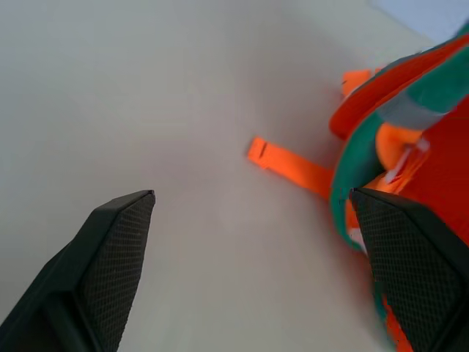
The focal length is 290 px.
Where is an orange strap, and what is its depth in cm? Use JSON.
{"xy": [308, 175], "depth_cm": 22.4}
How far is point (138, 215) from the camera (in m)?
0.086
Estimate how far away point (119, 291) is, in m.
0.070
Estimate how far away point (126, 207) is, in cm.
7.7
